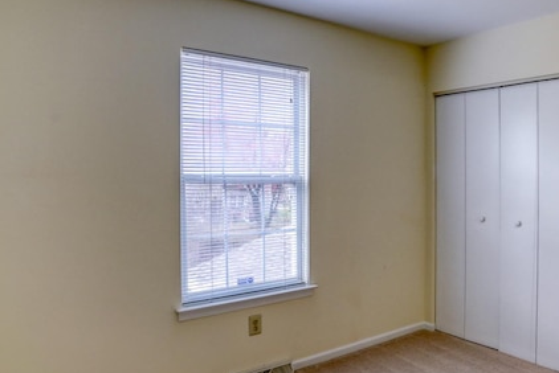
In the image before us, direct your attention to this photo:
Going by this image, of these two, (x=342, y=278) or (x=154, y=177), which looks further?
(x=342, y=278)

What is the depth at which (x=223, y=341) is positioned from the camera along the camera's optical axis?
2.72 metres

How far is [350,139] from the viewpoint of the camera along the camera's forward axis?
3194 mm

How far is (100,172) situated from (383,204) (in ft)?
6.57

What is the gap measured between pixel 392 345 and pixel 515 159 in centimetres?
166

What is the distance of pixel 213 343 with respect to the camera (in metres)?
2.69

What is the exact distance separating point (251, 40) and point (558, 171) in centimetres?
217

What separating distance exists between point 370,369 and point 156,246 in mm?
1608

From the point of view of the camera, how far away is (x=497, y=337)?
10.4ft

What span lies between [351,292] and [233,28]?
6.50 feet

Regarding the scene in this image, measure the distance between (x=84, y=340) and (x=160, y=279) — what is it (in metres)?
0.45

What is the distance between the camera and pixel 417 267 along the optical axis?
3632 millimetres

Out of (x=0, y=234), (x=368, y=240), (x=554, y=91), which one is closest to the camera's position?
(x=0, y=234)

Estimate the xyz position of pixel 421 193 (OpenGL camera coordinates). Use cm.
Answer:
(120, -6, -363)

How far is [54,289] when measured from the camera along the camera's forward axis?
2284mm

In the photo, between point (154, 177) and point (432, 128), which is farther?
point (432, 128)

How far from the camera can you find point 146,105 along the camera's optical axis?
8.11ft

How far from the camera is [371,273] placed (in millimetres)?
3343

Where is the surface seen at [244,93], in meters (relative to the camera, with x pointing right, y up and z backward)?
(-0.21, 0.57, -2.76)

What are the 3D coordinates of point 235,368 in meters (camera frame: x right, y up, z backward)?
(-0.26, -1.10, -2.77)

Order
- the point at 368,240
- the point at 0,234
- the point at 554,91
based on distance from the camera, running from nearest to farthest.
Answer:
the point at 0,234 < the point at 554,91 < the point at 368,240

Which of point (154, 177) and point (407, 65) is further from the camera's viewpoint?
point (407, 65)

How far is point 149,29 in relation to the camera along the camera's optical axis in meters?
2.47
